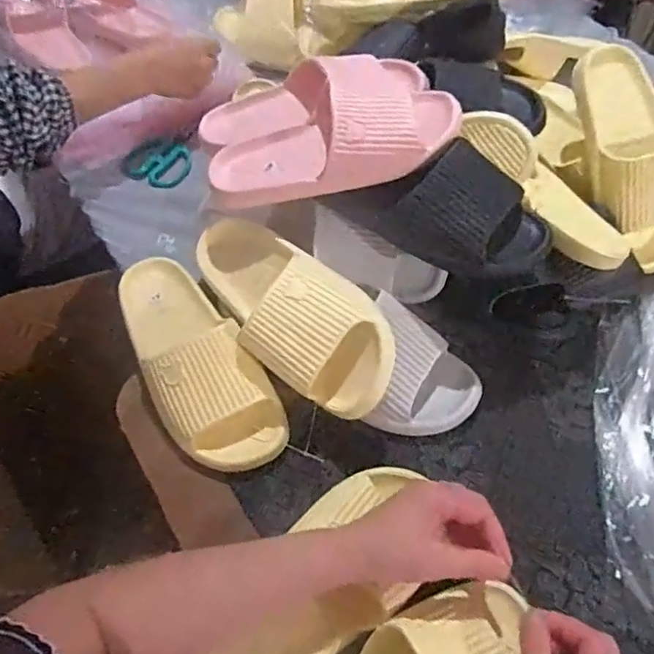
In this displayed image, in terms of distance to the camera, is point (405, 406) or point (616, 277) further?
point (616, 277)

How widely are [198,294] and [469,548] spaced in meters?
0.38

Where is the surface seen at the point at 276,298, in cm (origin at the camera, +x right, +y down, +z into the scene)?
(-4.7, -2.6, 52.3)

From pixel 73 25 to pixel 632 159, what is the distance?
2.467ft

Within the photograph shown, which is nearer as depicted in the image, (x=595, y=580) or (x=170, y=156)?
(x=595, y=580)

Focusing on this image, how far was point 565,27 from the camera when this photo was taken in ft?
3.37

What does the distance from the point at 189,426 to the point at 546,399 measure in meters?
0.37

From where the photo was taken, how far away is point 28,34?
0.76m

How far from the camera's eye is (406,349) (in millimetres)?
570

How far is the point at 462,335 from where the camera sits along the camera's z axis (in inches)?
25.30

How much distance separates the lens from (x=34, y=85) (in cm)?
59.0

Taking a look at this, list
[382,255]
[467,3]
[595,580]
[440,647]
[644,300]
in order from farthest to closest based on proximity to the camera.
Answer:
[467,3]
[644,300]
[382,255]
[595,580]
[440,647]

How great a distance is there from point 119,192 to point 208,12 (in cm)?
38.8

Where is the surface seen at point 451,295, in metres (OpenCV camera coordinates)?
(0.135, -0.035, 0.638)

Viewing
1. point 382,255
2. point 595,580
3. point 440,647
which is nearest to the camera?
point 440,647

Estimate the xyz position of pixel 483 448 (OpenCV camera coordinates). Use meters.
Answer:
(0.156, 0.122, 0.594)

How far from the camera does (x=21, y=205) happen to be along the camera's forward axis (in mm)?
839

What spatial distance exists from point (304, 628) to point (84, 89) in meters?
0.64

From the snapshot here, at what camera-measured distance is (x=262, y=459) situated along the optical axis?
21.34 inches

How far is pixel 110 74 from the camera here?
70.9 centimetres

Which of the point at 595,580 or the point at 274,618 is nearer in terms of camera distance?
the point at 274,618

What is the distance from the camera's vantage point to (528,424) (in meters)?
0.61

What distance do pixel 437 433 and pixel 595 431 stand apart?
0.16 meters
